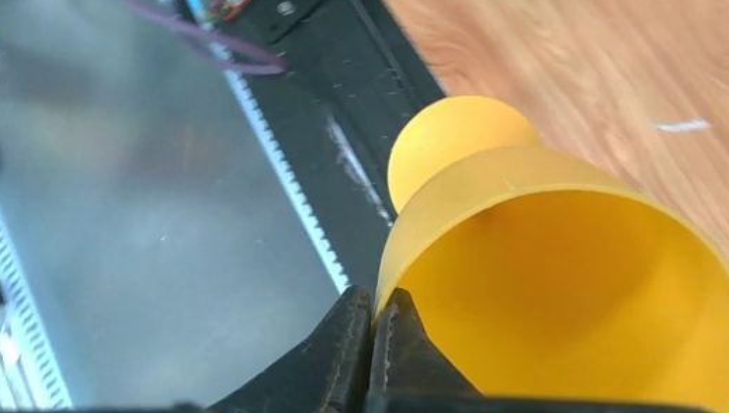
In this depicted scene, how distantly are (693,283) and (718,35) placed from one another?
0.288 metres

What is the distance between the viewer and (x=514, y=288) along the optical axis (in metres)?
0.183

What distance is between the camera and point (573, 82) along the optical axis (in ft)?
1.317

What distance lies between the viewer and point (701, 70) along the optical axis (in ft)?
1.196

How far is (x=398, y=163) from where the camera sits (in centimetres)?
27.3

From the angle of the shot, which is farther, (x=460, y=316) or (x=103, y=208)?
(x=103, y=208)

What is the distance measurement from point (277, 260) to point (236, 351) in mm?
91

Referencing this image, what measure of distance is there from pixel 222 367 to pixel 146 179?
0.635 ft

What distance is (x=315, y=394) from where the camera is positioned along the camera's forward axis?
8.1 cm

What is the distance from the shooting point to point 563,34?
0.406 metres

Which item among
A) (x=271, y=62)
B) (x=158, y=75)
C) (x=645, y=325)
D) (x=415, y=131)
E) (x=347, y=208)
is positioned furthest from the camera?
(x=158, y=75)

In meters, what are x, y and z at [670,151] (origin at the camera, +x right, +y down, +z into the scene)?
(0.193, -0.035, 0.371)

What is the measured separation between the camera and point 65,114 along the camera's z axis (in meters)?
0.645

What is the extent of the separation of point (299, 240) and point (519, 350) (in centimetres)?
33.6

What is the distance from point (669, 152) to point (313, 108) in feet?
0.880

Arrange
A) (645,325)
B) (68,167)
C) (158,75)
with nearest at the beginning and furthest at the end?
(645,325)
(158,75)
(68,167)

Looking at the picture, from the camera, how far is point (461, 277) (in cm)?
18.7

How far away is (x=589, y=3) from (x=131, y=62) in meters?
0.428

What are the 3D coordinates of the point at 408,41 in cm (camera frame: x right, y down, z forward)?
(3.4, -12.6, 46.4)

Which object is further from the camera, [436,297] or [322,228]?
[322,228]

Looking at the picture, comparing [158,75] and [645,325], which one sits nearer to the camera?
[645,325]

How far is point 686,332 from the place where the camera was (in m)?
0.143

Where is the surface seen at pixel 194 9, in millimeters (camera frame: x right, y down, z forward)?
(-154, -180, 562)
